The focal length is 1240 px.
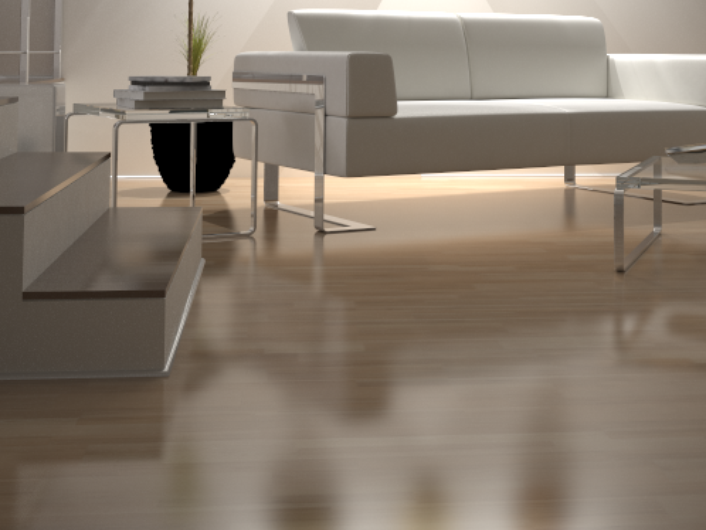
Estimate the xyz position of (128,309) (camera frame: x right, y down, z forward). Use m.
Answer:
(-0.40, 0.07, 2.32)

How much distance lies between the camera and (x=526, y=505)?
1.70 meters

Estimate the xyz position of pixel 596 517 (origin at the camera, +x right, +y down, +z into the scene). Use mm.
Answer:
(306, 308, 1652)

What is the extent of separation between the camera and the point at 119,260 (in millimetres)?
2633

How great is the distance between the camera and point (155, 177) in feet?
18.9

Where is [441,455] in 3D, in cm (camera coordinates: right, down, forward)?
(13, 27, 189)

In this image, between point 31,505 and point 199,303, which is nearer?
point 31,505

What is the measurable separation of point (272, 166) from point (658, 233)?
152 cm

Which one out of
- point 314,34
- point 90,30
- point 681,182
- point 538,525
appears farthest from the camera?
point 90,30

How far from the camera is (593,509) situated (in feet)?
5.51

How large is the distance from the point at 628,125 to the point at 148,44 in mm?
2344

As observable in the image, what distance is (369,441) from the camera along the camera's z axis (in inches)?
77.1

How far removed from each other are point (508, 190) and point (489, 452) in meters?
3.45

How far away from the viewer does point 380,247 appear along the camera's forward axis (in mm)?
3776

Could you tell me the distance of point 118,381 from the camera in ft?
7.54

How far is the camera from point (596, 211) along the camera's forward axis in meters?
4.59

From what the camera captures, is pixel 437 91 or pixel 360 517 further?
pixel 437 91

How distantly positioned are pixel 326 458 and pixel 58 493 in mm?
372

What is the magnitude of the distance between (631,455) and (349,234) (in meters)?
2.21

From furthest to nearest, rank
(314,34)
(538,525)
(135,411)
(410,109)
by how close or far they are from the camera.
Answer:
(314,34), (410,109), (135,411), (538,525)

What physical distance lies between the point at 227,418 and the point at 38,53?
3.46m

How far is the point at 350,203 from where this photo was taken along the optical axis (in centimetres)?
483

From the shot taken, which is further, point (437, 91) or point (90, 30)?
point (90, 30)
